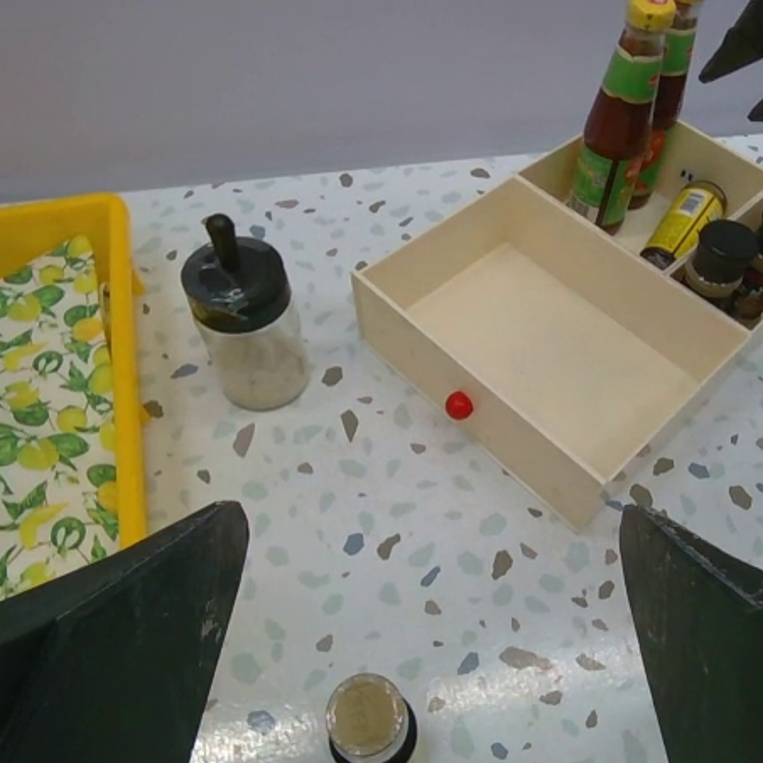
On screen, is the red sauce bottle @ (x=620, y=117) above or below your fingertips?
Above
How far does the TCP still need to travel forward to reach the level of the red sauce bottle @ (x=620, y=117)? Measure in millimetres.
414
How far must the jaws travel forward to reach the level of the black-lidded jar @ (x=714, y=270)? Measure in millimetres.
288
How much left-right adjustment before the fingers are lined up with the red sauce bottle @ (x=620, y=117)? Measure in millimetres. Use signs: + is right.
+126
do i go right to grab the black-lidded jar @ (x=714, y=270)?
Yes
